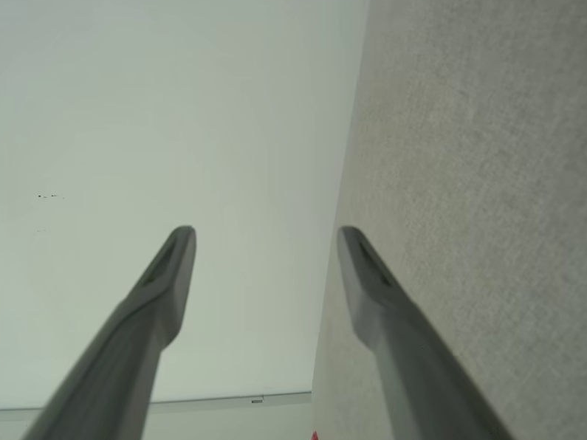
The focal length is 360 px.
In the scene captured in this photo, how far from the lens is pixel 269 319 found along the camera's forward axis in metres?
0.861

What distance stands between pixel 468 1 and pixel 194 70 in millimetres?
459

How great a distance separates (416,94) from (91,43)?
1.643 feet

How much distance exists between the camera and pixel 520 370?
16.6 cm

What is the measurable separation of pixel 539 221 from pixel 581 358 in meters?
0.053

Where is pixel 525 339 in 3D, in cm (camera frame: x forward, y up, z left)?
(16.2, -5.2, -10.0)

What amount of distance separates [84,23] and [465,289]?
1.934 ft

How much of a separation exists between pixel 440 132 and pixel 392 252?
3.88 inches

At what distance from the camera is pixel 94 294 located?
2.434 feet

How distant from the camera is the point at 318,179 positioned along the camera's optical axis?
692 mm

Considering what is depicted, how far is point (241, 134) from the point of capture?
621mm

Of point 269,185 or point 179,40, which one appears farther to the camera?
point 269,185

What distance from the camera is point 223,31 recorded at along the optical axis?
1.736 feet

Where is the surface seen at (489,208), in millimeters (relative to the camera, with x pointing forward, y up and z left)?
(179, 6, -93)

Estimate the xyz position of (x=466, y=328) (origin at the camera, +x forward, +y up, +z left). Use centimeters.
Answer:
(19.9, -5.8, -9.2)

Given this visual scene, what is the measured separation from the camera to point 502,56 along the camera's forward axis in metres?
0.166

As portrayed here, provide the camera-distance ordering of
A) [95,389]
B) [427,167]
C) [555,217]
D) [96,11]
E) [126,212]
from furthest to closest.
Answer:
[126,212]
[96,11]
[427,167]
[555,217]
[95,389]

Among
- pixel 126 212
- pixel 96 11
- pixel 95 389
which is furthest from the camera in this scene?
pixel 126 212

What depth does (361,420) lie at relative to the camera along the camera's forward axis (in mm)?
367

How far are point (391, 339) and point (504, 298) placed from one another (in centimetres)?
12.2

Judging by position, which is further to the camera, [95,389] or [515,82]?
[515,82]

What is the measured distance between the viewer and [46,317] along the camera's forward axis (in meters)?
0.758

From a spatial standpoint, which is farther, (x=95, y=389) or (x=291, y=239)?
(x=291, y=239)
